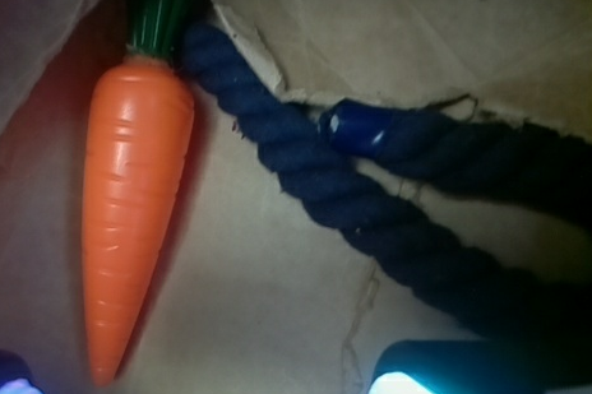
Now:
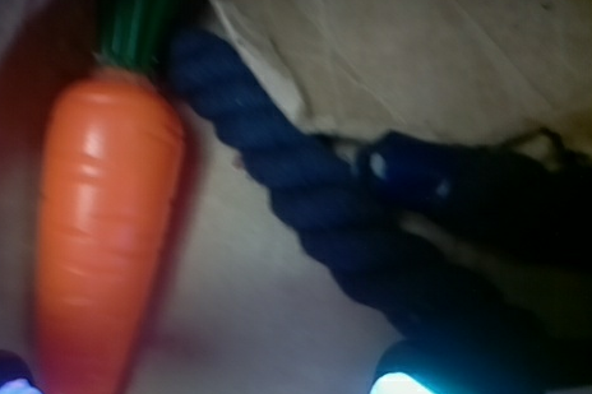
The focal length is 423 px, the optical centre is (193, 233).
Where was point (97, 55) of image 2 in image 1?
[129, 46]
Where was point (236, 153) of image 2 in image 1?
[233, 119]
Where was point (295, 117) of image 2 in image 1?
[275, 90]
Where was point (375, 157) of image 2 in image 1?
[334, 118]
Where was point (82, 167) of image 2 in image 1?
[118, 130]
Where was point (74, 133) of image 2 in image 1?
[112, 104]
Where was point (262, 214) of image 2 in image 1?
[253, 166]
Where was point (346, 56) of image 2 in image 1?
[318, 43]
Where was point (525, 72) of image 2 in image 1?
[458, 52]
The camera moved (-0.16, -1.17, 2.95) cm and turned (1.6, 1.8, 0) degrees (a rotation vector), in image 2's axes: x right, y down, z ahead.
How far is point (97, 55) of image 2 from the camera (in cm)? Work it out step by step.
In image 1: (129, 46)
Lens distortion: small
Without the rotation = (129, 46) rotated by (-1.6, -1.8, 0) degrees = (116, 59)
Disparity in x = 116 − 97 = 19 px
Pixels from centre = 116 − 193 = -77 px
Depth = (focal length × move right − pixels from centre × move ahead) ÷ disparity = (423 × (-0.16) − (-77) × 2.95) ÷ 19 = (-67.68 − (-227.15)) ÷ 19 = 159.47 ÷ 19 = 8.4 cm
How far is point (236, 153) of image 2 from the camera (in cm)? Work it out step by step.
In image 1: (233, 119)
Lens distortion: small
Without the rotation = (233, 119) rotated by (-1.6, -1.8, 0) degrees = (219, 132)
Disparity in y = 132 − 153 = -21 px
Pixels from centre = 132 − 233 = -101 px
Depth = (focal length × move down − pixels from centre × move ahead) ÷ disparity = (423 × (-1.17) − (-101) × 2.95) ÷ (-21) = (-494.91 − (-297.95)) ÷ (-21) = -196.96 ÷ (-21) = 9.4 cm
